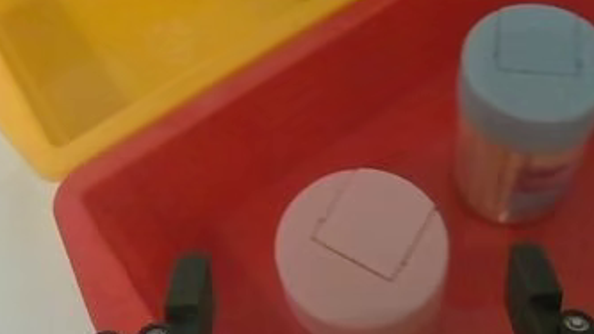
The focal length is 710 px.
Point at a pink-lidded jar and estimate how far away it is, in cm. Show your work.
Pixel: (363, 250)
Edge pixels: (277, 267), (441, 290)
Apparent span = √((441 - 277)² + (290 - 267)²) = 166 px
Real span ≈ 4.6 cm
Depth = focal length × real span / apparent span = 710 × 4.6 / 166 = 19.7 cm
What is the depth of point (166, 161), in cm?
25.0
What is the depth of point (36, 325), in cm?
28.3
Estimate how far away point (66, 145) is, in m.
0.245
